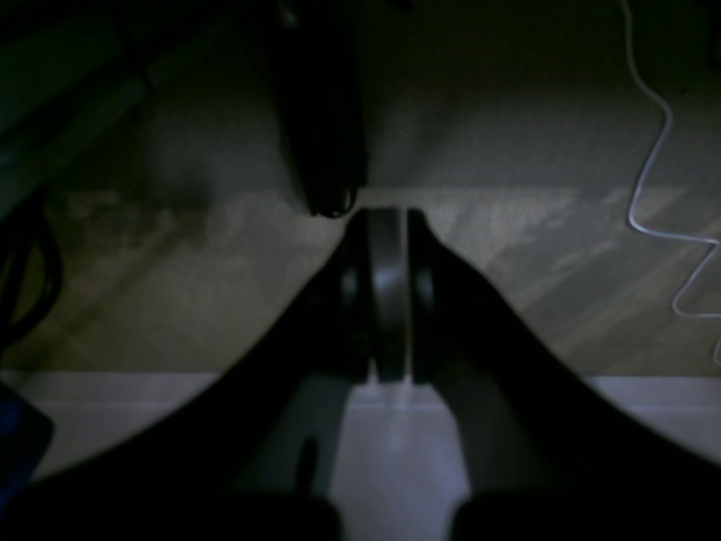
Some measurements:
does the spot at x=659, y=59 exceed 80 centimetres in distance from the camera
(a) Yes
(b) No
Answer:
b
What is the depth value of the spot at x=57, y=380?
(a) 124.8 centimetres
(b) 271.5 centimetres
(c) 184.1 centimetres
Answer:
a
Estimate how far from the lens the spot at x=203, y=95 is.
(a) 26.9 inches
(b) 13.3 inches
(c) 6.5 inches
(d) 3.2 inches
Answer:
a
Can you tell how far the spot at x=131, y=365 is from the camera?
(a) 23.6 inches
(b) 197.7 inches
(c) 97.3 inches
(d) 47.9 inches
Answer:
d
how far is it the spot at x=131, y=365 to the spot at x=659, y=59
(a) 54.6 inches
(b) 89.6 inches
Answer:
a
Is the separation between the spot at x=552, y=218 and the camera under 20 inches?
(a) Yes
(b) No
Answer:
b
